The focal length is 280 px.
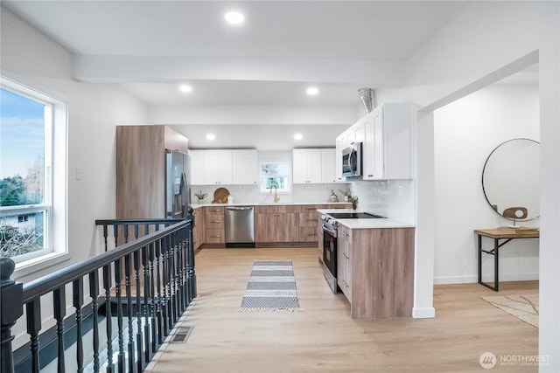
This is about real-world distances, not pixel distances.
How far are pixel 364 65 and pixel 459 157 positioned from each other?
1.87m

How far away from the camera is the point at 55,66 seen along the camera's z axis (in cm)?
269

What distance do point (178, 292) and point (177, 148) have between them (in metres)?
2.17

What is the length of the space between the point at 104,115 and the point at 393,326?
157 inches

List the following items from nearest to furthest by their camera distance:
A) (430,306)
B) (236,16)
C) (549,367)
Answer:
(549,367)
(236,16)
(430,306)

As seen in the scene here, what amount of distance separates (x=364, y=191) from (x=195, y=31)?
3276 mm

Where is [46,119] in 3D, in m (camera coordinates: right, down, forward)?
(-2.30, -0.66, 2.78)

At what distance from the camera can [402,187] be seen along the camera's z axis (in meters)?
3.11

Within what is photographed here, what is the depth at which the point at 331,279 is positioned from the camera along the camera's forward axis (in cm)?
352

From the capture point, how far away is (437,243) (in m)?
3.68

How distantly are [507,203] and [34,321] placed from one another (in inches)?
188

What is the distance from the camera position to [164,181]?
367 cm

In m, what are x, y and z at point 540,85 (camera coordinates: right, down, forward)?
(1.40, -0.55, 1.52)

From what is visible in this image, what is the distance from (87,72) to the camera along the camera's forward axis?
2904 mm

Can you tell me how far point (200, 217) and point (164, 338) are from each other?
137 inches

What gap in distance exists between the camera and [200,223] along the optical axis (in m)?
5.69

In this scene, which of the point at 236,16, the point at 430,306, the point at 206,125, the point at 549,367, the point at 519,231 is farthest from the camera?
the point at 206,125

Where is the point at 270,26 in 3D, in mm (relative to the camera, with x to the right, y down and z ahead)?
(-77, -1339, 2354)

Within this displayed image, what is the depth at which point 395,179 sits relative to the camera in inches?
117

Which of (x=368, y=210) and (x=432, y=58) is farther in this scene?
(x=368, y=210)

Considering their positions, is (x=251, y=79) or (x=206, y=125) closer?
(x=251, y=79)

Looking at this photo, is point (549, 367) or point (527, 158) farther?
point (527, 158)

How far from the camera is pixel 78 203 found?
9.84 ft
